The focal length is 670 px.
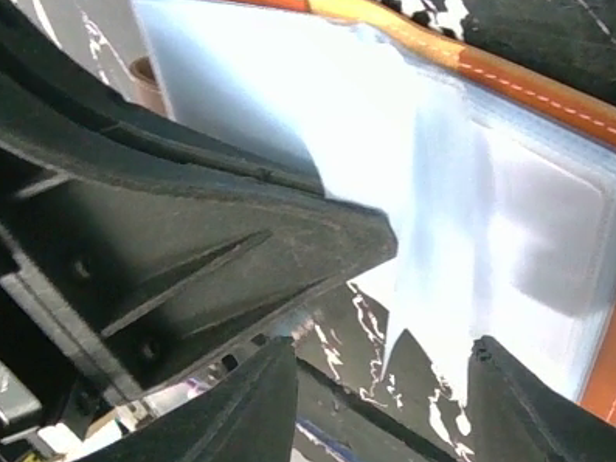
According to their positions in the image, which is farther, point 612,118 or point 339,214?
point 339,214

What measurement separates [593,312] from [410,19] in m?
0.077

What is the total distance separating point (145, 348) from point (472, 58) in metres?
0.114

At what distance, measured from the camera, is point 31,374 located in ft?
0.555

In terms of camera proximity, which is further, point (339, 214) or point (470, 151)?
point (339, 214)

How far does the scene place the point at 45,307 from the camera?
0.547ft

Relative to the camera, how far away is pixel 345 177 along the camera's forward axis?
0.183 m

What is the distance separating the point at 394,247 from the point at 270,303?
3.8cm

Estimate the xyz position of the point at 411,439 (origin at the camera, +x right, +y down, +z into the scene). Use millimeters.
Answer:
(51, 101, 317)

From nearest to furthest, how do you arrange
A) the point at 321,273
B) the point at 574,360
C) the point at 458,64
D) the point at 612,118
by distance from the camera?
the point at 612,118
the point at 458,64
the point at 574,360
the point at 321,273

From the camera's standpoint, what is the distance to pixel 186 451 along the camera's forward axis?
3.24 inches

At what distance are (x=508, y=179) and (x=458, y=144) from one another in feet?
0.044

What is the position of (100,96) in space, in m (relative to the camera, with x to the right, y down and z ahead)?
(-0.052, -0.034, 0.180)

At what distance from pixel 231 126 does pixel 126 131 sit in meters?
0.035

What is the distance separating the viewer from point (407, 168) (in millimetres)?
164

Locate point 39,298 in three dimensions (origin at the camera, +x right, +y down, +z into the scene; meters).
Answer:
(-0.062, 0.016, 0.166)

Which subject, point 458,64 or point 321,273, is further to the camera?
point 321,273

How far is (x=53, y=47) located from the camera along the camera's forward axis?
0.182 m

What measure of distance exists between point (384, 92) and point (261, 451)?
0.279 ft

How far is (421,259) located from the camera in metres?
0.183

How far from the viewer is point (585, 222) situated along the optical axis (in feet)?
0.437

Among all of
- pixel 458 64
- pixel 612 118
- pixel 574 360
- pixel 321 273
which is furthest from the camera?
pixel 321 273

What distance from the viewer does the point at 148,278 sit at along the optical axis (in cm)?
18.1
